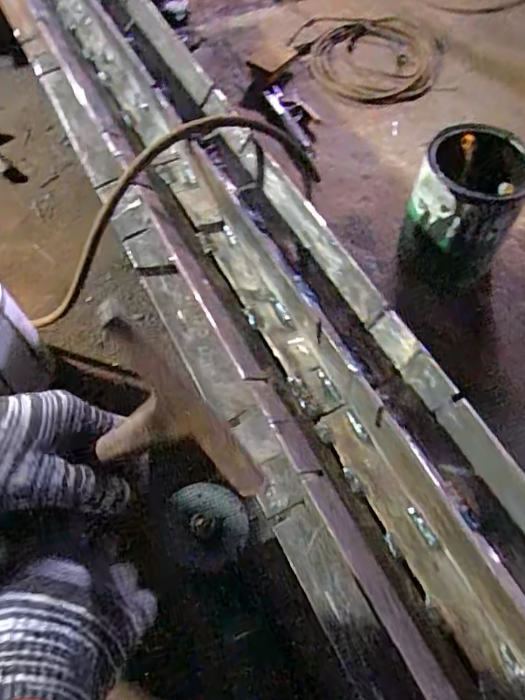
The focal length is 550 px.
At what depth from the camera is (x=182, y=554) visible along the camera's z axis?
63.9cm

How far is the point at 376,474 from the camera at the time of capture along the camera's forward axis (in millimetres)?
491

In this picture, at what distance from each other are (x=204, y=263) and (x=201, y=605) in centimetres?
38.6

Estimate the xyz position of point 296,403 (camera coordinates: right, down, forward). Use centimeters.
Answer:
(3.2, 5.1, 52.6)

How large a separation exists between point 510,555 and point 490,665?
8.4 centimetres

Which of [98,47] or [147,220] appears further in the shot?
[98,47]

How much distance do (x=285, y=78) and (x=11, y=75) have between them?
23.74 inches

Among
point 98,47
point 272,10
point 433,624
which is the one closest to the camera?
point 433,624

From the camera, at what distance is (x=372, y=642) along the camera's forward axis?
46.8cm

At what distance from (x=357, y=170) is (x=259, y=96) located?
0.292 metres

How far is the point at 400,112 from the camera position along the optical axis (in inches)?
46.89

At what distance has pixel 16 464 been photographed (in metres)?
0.300

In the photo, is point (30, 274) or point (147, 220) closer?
point (147, 220)

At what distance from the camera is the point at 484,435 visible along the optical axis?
18.44 inches

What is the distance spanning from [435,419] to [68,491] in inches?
12.80

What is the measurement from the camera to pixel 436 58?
49.85 inches

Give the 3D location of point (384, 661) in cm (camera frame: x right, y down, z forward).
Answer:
(10.2, 26.2, 46.5)

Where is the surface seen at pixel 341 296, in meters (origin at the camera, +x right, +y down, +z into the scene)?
(0.080, -0.054, 0.560)

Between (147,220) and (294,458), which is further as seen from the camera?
(147,220)

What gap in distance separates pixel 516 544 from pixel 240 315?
324 millimetres

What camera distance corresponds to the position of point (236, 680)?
605mm

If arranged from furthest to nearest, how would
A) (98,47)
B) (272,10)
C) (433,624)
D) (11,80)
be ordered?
(272,10) > (11,80) > (98,47) > (433,624)

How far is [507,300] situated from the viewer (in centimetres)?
94.1
